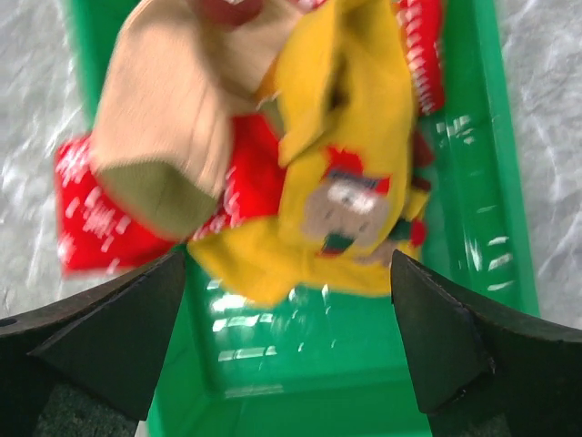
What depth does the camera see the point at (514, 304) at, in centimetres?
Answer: 20.8 centimetres
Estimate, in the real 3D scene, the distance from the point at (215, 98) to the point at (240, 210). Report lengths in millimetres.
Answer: 68 millimetres
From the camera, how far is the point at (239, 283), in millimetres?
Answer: 248 millimetres
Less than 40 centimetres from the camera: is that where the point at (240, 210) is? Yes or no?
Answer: yes
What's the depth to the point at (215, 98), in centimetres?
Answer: 20.9 centimetres
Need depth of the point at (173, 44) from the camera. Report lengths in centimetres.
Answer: 19.8 centimetres
